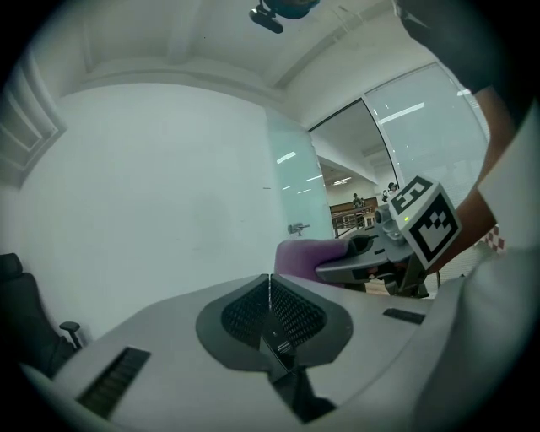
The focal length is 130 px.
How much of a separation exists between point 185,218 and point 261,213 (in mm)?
593

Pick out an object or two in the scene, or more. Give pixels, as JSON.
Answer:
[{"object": "cloth", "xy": [301, 252]}]

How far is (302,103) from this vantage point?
5.637 ft

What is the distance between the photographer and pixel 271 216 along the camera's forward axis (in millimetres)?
1146

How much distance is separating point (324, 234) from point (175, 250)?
1.466 metres

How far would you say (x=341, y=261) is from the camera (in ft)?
0.479

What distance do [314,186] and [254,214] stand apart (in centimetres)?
93.3

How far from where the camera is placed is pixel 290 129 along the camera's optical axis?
4.850 ft

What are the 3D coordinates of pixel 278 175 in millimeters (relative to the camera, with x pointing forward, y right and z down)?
(1258, 105, -397)

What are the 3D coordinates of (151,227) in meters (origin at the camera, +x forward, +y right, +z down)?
(0.618, -0.720, 0.083)

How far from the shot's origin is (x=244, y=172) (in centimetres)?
104.7

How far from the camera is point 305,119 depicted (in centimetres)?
168.9

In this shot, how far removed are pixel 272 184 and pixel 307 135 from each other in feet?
3.713

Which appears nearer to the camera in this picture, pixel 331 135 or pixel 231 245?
pixel 231 245

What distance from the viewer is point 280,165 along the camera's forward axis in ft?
4.215

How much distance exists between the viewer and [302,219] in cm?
126.8

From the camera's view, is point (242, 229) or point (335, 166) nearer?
point (242, 229)

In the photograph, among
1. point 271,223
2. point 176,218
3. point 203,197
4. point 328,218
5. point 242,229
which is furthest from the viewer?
point 328,218
